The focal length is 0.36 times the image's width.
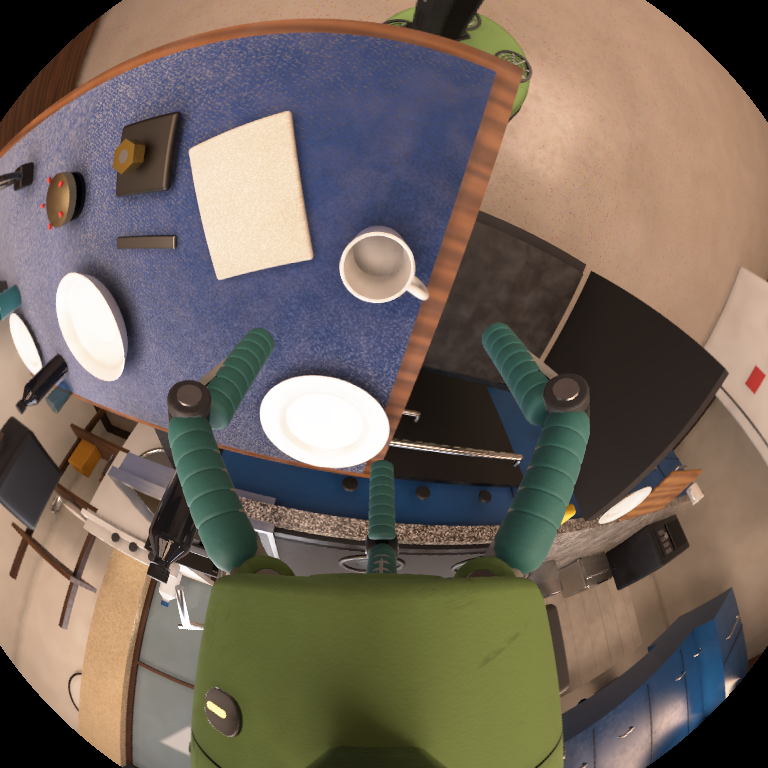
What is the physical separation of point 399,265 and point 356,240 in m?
0.114

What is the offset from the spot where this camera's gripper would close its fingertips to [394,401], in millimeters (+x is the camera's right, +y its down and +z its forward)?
(23, 31, 409)

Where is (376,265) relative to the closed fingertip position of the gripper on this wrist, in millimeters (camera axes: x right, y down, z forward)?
(-8, -165, 230)

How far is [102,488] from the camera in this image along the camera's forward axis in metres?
0.941

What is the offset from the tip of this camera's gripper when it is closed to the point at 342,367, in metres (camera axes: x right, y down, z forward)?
(-0.068, -0.031, 0.341)

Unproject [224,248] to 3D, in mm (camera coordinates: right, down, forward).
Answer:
(-230, -195, 326)

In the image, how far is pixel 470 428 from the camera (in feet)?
3.505

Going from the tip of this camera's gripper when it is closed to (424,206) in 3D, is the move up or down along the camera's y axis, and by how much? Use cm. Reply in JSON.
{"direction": "up", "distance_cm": 23.5}

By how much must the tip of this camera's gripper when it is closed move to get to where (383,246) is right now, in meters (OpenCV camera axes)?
(0.002, -0.187, 0.214)

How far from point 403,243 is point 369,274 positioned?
0.376ft

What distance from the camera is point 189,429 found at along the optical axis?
0.061 m

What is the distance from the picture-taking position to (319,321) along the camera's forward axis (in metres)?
0.418

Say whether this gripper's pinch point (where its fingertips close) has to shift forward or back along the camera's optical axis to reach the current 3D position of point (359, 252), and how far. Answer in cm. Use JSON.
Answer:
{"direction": "forward", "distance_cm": 21.9}

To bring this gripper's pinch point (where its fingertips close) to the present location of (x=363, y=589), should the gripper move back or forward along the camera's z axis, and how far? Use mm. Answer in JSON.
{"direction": "back", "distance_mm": 99}

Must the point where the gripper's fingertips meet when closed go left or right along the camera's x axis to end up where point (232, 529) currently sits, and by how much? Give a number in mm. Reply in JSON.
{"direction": "left", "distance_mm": 31}

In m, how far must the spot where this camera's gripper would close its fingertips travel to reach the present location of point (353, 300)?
0.299

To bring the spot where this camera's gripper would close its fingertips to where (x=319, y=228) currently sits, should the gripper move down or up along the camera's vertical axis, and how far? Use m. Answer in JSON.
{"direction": "up", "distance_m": 0.212}

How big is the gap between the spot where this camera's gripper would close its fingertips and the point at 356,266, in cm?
27.8

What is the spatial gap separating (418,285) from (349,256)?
9.6 centimetres

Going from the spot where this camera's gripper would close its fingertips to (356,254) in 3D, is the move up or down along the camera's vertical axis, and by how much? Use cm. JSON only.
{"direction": "up", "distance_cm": 17.8}
